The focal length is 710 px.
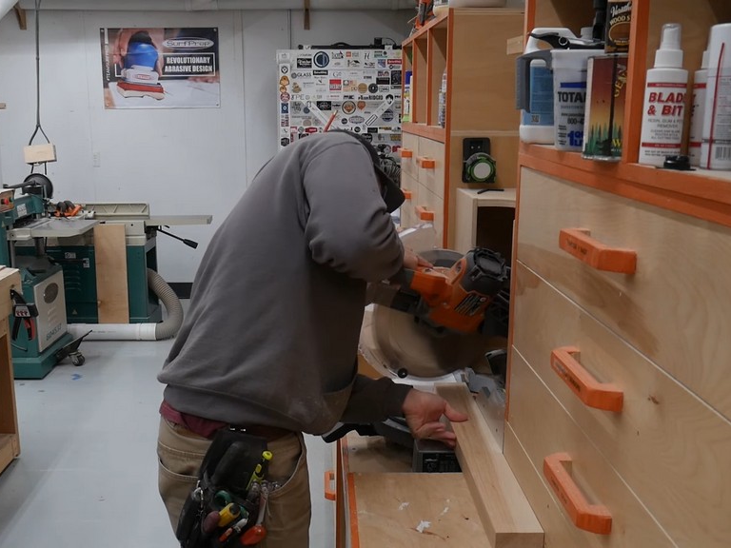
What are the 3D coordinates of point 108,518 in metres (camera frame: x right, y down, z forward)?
(-0.92, 0.87, 2.50)

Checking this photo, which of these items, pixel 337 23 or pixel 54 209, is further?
pixel 337 23

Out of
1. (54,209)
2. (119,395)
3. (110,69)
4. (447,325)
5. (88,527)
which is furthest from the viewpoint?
(110,69)

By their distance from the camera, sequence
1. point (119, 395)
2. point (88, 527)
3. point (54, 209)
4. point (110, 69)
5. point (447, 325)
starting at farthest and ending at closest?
1. point (110, 69)
2. point (54, 209)
3. point (119, 395)
4. point (88, 527)
5. point (447, 325)

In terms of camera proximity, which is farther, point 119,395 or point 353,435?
point 119,395

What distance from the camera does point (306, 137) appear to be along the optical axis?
157 centimetres

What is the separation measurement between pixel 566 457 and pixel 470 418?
2.02 feet

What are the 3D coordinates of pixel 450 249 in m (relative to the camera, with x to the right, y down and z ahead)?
(0.24, -0.07, 2.08)

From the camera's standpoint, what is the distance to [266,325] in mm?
1427

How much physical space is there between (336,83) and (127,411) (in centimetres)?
266

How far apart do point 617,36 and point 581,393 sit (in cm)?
47

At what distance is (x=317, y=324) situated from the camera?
1.49 m

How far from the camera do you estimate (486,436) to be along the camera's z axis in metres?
1.61

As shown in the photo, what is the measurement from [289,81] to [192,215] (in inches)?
50.8

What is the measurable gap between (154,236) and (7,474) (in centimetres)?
230

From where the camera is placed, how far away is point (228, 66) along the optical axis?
536 cm

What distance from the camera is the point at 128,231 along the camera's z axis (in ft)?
14.5

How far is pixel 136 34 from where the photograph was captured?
5218mm

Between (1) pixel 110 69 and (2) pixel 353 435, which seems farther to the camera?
(1) pixel 110 69

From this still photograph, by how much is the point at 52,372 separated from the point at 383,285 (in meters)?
2.85

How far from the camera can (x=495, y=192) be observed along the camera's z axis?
6.43 ft

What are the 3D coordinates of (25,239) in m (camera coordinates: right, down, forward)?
(-1.87, -0.19, 3.82)

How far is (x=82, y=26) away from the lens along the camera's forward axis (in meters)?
5.20
